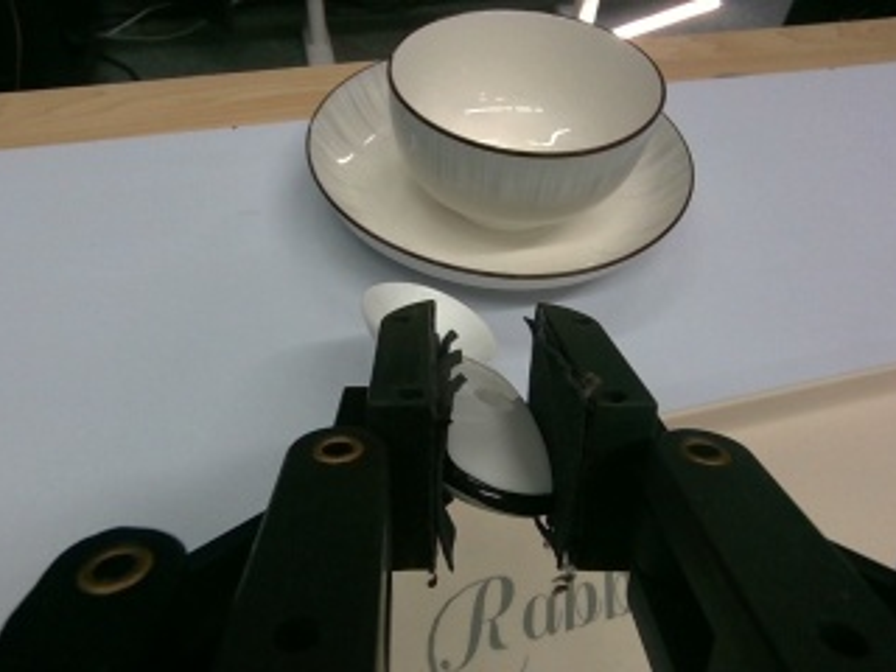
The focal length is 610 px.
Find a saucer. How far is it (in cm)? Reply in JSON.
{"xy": [429, 233], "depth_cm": 28.2}
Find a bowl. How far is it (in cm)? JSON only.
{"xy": [530, 96], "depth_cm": 29.6}
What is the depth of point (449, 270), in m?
0.23
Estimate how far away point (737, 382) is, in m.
0.25
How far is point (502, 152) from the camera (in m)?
0.21
